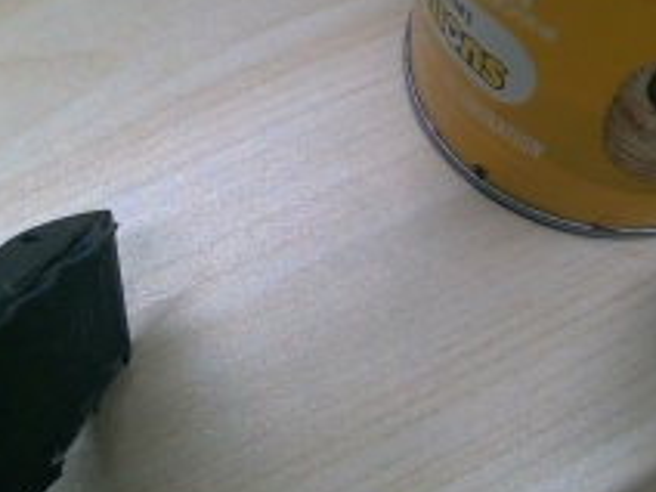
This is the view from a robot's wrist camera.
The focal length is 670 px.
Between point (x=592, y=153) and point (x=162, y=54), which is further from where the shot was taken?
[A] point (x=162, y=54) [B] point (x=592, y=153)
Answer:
A
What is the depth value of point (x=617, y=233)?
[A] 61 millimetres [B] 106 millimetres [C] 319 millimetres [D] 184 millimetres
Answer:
B
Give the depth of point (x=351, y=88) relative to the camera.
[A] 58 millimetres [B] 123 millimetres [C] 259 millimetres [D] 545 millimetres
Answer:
B
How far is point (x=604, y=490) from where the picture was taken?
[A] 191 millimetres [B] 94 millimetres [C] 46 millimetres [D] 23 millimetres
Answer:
B
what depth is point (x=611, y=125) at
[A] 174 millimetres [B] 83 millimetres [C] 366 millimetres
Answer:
B
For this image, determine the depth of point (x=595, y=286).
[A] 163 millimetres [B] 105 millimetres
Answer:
B
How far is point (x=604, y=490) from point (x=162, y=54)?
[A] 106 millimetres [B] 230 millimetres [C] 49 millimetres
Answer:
A
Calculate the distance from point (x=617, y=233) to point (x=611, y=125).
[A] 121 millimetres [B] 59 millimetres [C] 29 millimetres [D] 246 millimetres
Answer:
C
